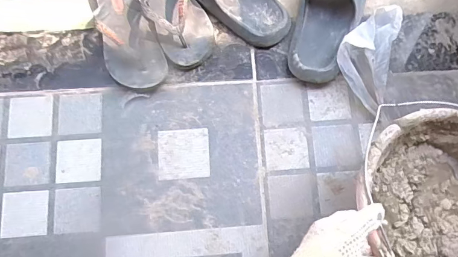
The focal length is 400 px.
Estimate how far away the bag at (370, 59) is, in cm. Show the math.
Edges: (394, 4), (369, 112)
Actual span ≈ 19.1 cm
Apparent span = √((394 - 369)² + (112 - 4)²) = 111 px
Depth = focal length × actual span / apparent span = 400 × 19.1 / 111 = 68.8 cm
